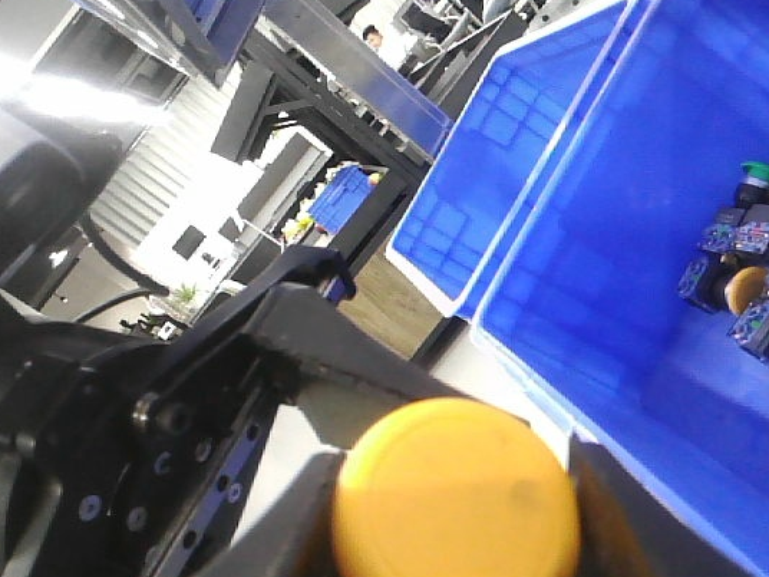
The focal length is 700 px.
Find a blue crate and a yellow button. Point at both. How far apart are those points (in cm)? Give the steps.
Blue crate: at (524, 114), depth: about 98.1 cm
Yellow button: at (456, 520), depth: about 10.3 cm
Gap across the image: about 31.7 cm
Depth gap = 98.1 - 10.3 = 87.8 cm
Distance = sqrt(gap across the image^2 + depth gap^2) = sqrt(31.7^2 + 87.8^2) = 93.3 cm
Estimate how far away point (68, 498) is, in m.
0.150
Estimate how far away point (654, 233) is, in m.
0.571
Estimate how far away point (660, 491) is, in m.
0.285
